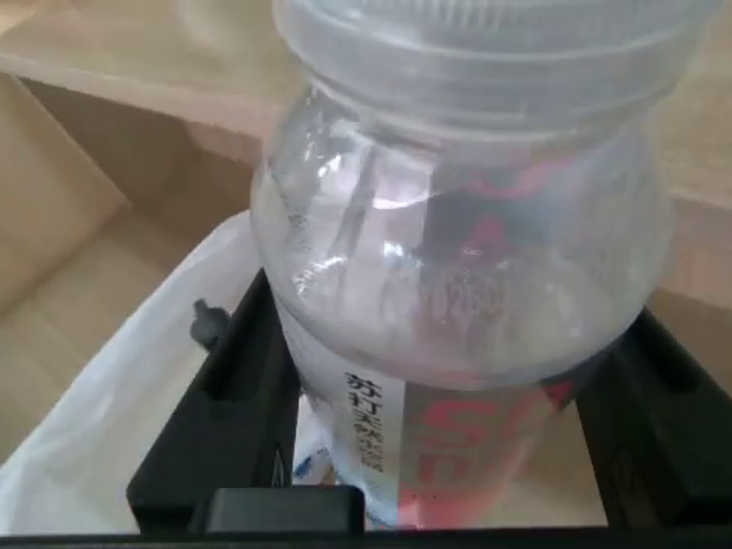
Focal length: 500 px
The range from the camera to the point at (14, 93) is 0.620 m.
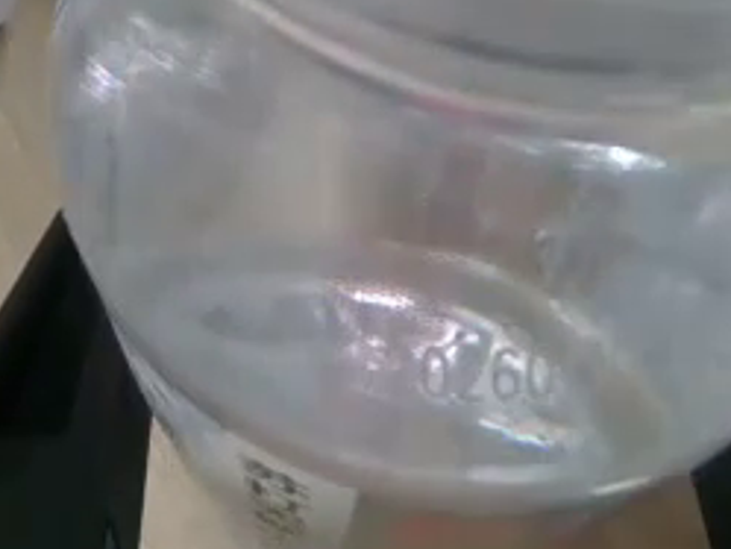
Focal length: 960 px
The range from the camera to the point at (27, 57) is 0.477 m.
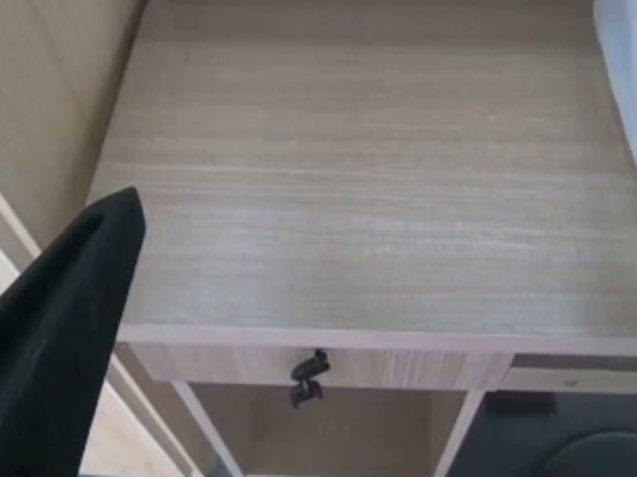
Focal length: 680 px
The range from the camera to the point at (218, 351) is 0.508 m.
